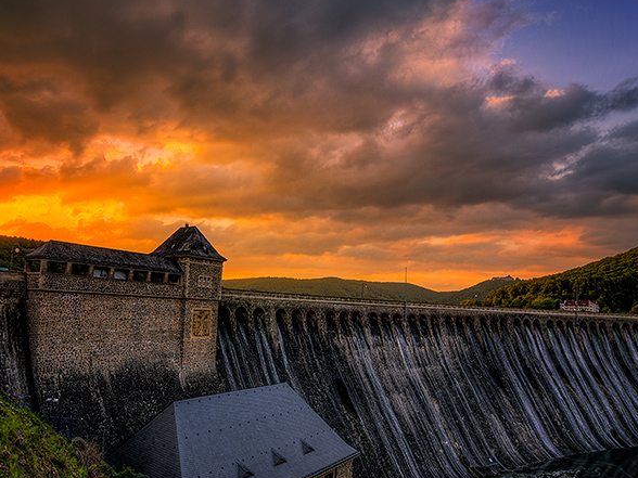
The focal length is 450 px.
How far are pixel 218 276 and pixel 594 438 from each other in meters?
56.4

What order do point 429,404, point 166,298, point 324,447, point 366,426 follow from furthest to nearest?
point 429,404, point 366,426, point 166,298, point 324,447

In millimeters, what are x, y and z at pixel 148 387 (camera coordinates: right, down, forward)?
(-11577, 10092, 29542)

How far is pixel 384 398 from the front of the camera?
4672cm

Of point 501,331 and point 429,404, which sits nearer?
point 429,404

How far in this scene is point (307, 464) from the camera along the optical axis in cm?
2438

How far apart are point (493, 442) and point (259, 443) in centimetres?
3844

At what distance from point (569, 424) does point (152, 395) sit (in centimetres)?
5652

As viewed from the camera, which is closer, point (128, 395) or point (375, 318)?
point (128, 395)

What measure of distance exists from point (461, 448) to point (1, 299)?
45.0 m

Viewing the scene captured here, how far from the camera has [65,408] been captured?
82.4 ft

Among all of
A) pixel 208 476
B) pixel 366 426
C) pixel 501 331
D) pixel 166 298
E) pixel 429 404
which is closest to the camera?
pixel 208 476

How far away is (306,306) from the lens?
152ft

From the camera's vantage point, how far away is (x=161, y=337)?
104 ft

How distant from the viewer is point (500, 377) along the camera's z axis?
200 feet

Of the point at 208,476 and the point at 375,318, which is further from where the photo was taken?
the point at 375,318

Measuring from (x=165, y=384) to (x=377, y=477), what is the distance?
20802 millimetres

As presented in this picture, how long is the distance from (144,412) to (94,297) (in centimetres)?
820

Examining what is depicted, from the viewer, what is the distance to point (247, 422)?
23.9 metres

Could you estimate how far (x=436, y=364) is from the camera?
55538 mm

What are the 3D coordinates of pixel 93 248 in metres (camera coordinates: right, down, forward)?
(-15.28, 0.71, 29.82)

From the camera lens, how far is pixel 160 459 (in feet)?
66.6

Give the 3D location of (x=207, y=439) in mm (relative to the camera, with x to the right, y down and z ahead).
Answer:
(-5454, 9844, 21411)
